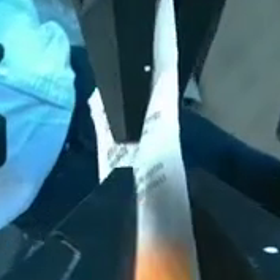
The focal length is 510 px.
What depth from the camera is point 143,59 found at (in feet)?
0.40

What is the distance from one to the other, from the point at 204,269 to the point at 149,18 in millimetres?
58

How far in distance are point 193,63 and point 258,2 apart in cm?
202.2

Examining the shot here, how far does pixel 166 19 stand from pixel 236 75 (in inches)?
75.33

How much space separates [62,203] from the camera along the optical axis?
603 millimetres

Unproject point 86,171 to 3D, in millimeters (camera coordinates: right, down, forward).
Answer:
(-64, 36, 608)

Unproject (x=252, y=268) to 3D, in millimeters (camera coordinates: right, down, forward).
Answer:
(15, 17, 72)

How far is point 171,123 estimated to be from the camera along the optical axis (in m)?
0.11

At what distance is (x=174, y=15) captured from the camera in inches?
4.73

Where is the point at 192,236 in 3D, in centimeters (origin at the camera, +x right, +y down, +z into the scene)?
(1.0, 1.8, 10.0)

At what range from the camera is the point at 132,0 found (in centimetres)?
11.8

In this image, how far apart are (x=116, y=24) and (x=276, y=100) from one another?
1680 mm

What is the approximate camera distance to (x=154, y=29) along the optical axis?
0.398 feet

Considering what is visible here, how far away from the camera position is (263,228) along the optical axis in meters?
0.08

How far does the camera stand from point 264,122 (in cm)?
174.5

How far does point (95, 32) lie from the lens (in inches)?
4.91
